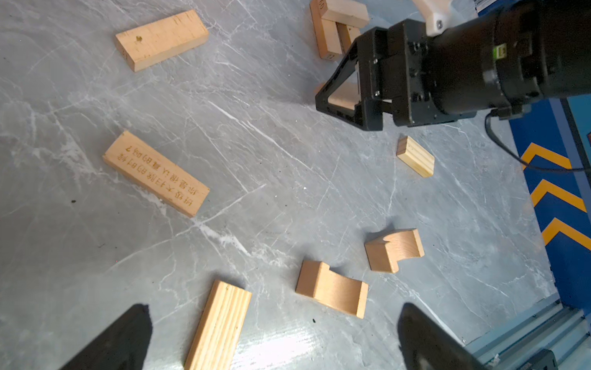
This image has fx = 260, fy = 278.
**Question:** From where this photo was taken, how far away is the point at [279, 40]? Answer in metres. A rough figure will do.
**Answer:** 0.29 metres.

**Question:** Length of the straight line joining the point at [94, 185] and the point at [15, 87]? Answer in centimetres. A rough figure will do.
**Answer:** 8 centimetres.

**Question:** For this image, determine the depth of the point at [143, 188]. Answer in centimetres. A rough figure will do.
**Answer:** 19 centimetres.

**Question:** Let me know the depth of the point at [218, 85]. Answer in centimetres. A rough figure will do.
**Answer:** 24 centimetres.

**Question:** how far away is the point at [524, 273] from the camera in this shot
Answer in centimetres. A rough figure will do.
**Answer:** 50 centimetres.

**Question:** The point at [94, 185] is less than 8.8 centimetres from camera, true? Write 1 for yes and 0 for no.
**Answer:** 0

